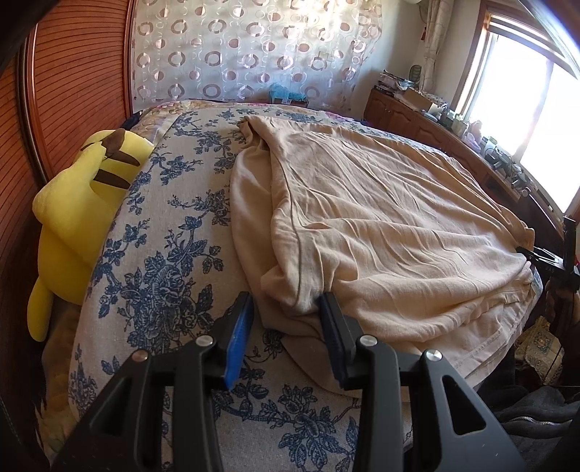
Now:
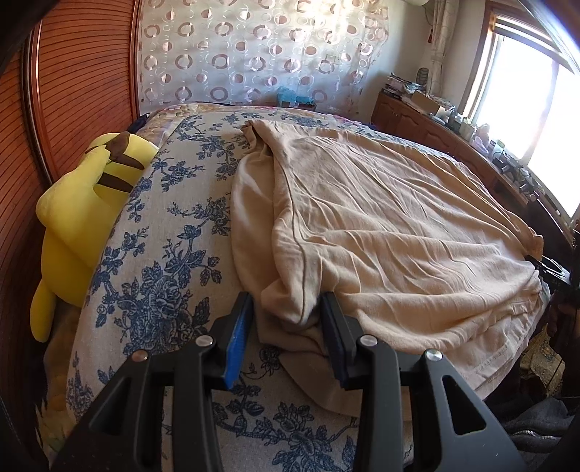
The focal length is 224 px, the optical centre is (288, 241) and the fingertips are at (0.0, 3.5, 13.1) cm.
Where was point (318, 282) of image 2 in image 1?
[316, 266]
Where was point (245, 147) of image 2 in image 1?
[242, 142]
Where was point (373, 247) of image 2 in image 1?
[367, 234]
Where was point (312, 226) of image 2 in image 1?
[309, 215]
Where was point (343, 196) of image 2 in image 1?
[338, 188]
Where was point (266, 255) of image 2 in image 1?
[265, 242]
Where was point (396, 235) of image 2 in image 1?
[389, 224]
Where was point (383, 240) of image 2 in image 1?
[377, 228]
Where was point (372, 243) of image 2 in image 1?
[366, 231]
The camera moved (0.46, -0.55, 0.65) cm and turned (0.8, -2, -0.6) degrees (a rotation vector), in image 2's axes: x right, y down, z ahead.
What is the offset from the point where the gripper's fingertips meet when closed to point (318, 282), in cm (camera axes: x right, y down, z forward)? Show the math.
Same point in image 1: (316, 266)
Lens distortion: small
With the camera's turn undone = (316, 266) rotated by (-0.8, 2, 0.6) degrees = (324, 270)
Parallax in y = 270 − 282 = -12 px
Pixels from centre = 270 − 241 = 29 px
Depth = (focal length × move down − pixels from centre × move ahead) / parallax = (224 × (-0.55) − 29 × 0.65) / (-12) = (-123.2 − 18.85) / (-12) = -142.05 / (-12) = 11.8 cm
Right of the camera = (x − centre x) × depth / focal length = (318 − 288) × 11.8 / 224 = 1.6 cm
Down from the camera = (y − centre y) × depth / focal length = (282 − 241) × 11.8 / 224 = 2.2 cm
From the fingertips = (right, down, depth) − fingertips = (1.6, 2.2, 11.8) − (0.0, 3.5, 13.1) = (1.6, -1.3, -1.3) cm
Between the fingers? maybe
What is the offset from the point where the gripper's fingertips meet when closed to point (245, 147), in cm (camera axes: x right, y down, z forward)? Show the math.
Same point in image 1: (242, 142)
Lens distortion: small
With the camera's turn undone = (242, 142) rotated by (-0.8, 2, 0.6) degrees = (251, 146)
Parallax in x = 251 − 245 = 6 px, too small to triangulate
Depth by eye ≈ 25.4 cm
Right of the camera ≈ -5.2 cm
Down from the camera ≈ -11.5 cm
From the fingertips = (right, down, depth) − fingertips = (-5.2, -11.5, 25.4) − (0.0, 3.5, 13.1) = (-5.2, -15.0, 12.3) cm
Between the fingers? no
